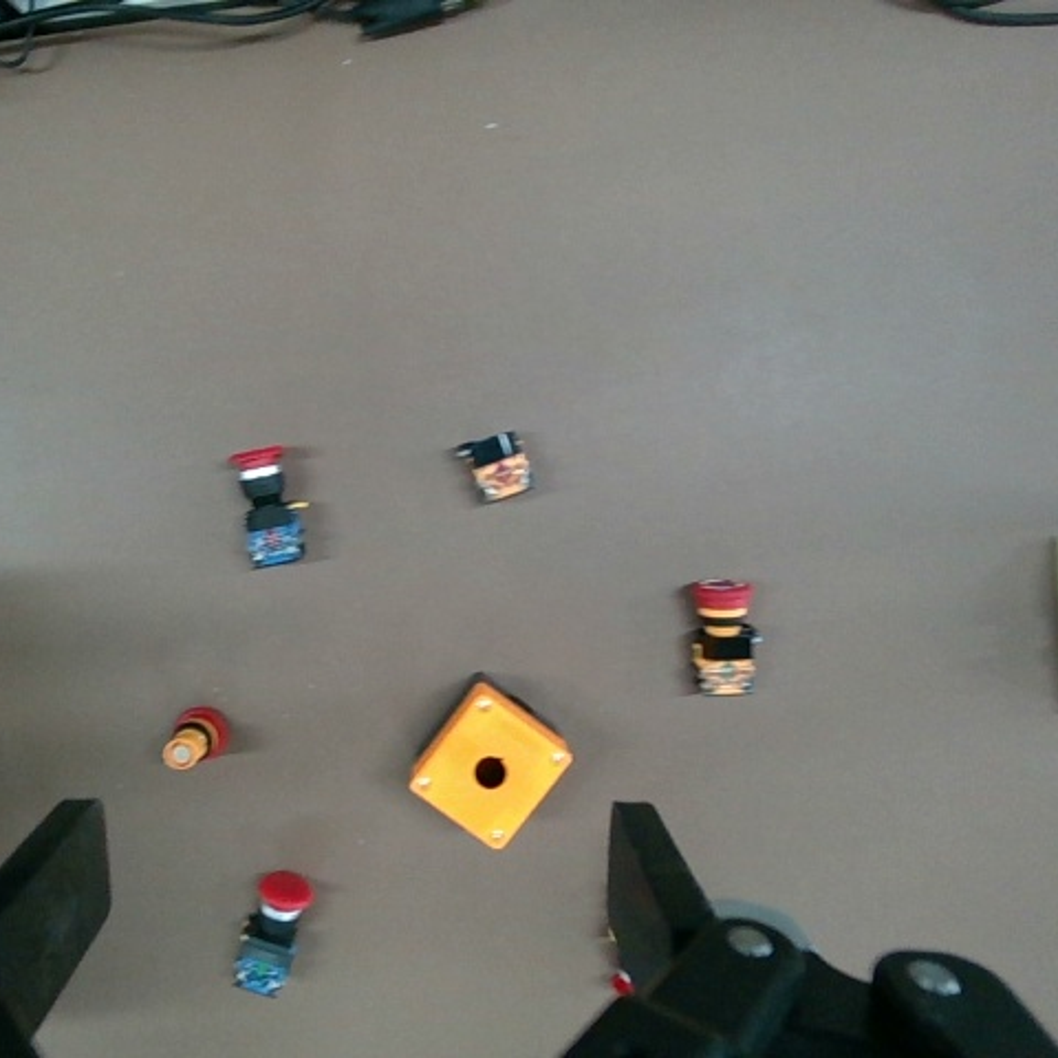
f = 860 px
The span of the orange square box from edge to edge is 0.08 meters.
